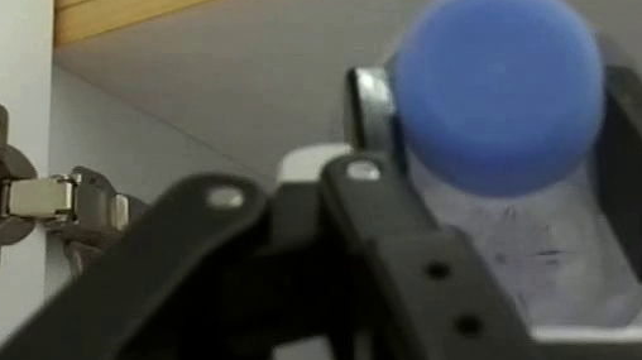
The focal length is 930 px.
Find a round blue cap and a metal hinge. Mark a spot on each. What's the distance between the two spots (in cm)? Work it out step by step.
Round blue cap: at (501, 63), depth ≈ 15.3 cm
Metal hinge: at (5, 202), depth ≈ 32.1 cm
Offset in the image plane ≈ 15.0 cm
Depth offset = 32.1 − 15.3 = 16.8 cm
Total distance = √(offset in the image plane² + depth offset²) = √(15.0² + 16.8²) = 22.5 cm
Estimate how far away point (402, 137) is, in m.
0.153
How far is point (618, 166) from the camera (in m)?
0.154
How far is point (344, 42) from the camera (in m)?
0.391
